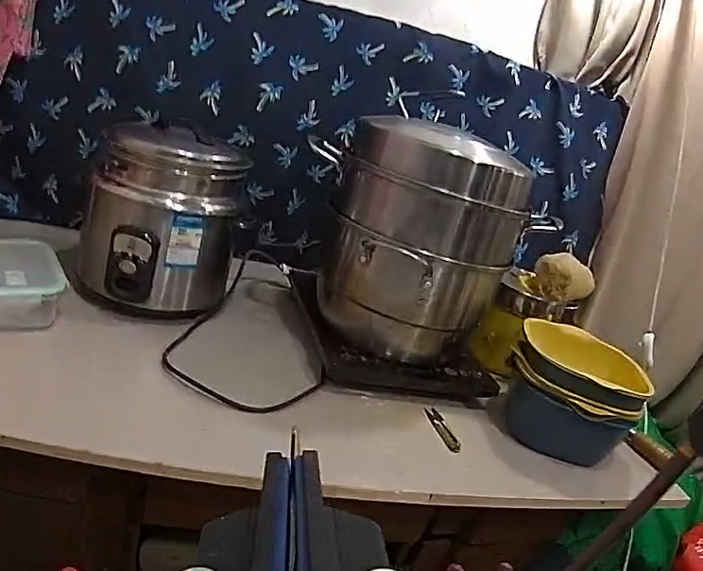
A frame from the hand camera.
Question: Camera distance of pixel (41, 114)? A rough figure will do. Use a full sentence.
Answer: In camera coordinates, pixel (41, 114) has a depth of 940 millimeters.

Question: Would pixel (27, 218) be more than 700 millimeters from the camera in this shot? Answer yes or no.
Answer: Yes

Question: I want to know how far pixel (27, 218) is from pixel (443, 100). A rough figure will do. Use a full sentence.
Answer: The distance from pixel (27, 218) to pixel (443, 100) is 852 millimeters.

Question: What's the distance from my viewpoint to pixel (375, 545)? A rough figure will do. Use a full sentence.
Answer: Relative to the camera, pixel (375, 545) sits at a depth of 88 millimeters.

